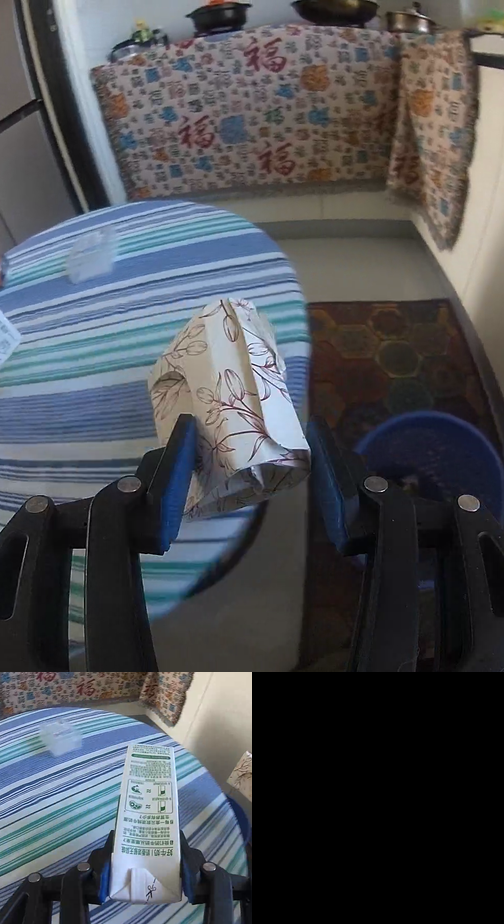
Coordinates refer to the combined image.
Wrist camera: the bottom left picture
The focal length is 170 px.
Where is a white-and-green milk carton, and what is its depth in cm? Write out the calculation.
Position in the image: (149, 808)
Opposite edges: (115, 823), (179, 824)
Size in pixels = √((179 - 115)² + (824 - 823)²) = 64 px
Actual size ≈ 3.8 cm
Distance = focal length × actual size / size in pixels = 170 × 3.8 / 64 = 10.1 cm
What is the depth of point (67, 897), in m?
0.052
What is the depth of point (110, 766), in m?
0.284
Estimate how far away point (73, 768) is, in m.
0.261
